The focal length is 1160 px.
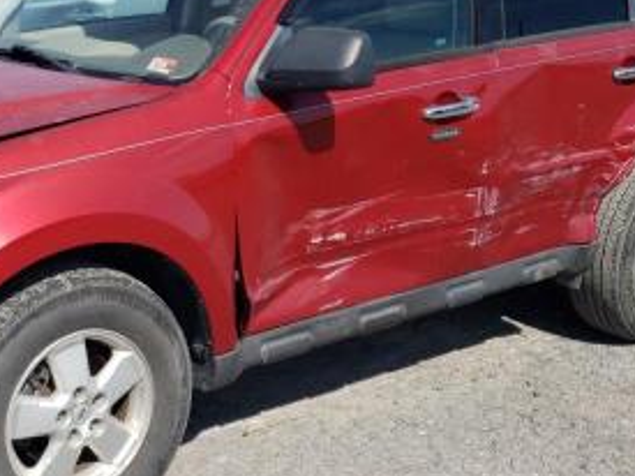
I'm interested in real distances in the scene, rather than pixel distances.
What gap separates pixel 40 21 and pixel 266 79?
42.5 inches

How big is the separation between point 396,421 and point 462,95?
1.19 metres

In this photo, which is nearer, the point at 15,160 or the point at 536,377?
the point at 15,160

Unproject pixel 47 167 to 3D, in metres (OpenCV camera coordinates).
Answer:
(-0.71, -0.18, 2.98)

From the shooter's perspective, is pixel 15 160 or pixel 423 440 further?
pixel 423 440

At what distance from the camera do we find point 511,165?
4281mm

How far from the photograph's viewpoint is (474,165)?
163 inches

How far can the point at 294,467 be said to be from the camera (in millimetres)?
3864

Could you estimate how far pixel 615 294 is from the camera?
4.90 meters

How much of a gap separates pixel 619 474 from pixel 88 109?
215 centimetres

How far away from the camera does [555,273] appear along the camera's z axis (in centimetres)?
472

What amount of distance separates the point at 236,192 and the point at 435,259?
983mm

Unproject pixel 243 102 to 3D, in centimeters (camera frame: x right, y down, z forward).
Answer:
(-22, -40, 344)

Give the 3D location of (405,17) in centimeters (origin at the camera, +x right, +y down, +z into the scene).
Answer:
(29, -75, 398)

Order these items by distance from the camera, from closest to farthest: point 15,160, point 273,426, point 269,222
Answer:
1. point 15,160
2. point 269,222
3. point 273,426

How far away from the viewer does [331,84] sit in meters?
3.36

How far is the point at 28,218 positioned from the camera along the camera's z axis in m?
2.90

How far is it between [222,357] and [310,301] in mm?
379

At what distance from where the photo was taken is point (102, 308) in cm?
310

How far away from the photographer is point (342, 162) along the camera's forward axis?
3693 millimetres

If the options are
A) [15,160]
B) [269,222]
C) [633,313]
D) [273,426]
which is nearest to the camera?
[15,160]

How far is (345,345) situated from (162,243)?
192 cm

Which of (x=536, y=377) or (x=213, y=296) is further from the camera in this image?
(x=536, y=377)
